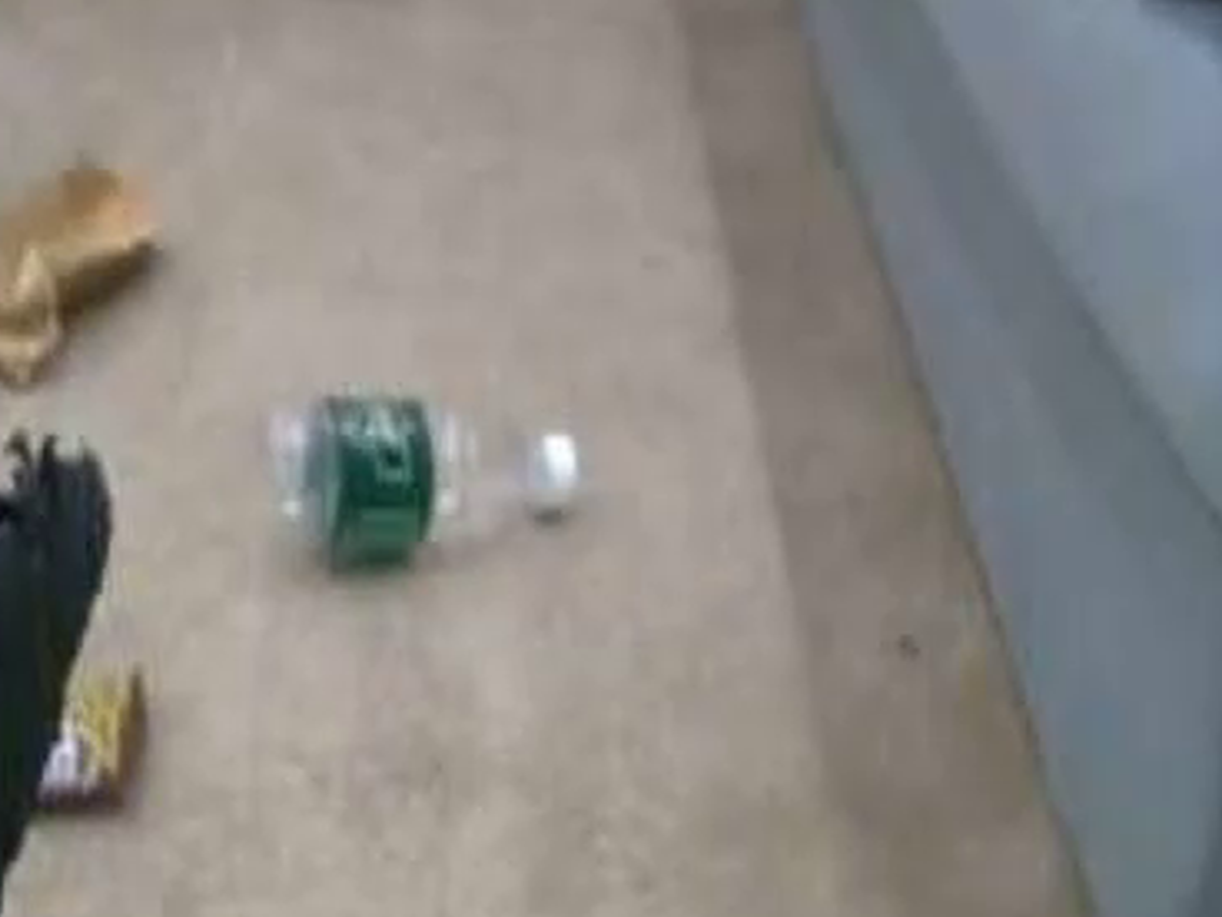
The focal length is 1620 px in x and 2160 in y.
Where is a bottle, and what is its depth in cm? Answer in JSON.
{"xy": [380, 476], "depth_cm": 84.1}
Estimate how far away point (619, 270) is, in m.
1.185
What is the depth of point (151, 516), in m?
0.893
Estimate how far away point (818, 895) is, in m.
0.715
